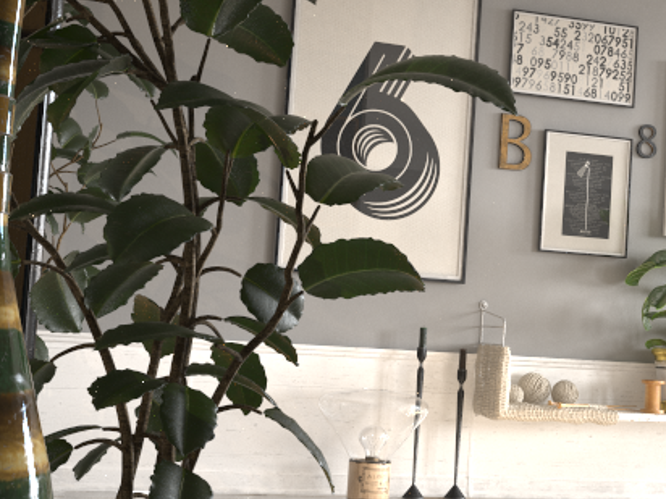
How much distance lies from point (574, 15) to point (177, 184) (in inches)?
74.1

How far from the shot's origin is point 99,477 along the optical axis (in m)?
5.61

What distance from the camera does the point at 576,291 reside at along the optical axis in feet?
20.1

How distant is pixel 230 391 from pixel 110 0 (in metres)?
0.62

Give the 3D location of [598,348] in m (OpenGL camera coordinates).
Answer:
(1.15, -0.43, -6.13)

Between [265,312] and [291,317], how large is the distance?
0.19 feet

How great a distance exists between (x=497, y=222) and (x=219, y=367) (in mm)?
4094

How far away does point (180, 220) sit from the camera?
75.3 inches

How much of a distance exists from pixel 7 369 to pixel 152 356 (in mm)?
723

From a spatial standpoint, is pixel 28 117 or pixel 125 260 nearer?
pixel 125 260

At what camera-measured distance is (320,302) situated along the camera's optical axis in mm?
5851

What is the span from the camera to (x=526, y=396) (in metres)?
5.93

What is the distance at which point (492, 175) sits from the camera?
19.8 feet

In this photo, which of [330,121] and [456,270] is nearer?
[330,121]

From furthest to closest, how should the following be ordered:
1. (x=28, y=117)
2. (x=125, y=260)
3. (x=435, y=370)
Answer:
(x=435, y=370) → (x=28, y=117) → (x=125, y=260)

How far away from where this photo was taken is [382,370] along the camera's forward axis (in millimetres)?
5901

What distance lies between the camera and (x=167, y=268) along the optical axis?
5.71m

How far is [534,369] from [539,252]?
0.50m

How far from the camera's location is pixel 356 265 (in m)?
1.99

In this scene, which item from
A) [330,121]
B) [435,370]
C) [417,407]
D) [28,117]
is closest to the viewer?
[330,121]

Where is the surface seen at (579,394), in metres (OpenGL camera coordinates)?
(1.06, -0.63, -6.10)

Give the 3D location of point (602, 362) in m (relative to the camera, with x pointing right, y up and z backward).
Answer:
(1.16, -0.49, -6.11)
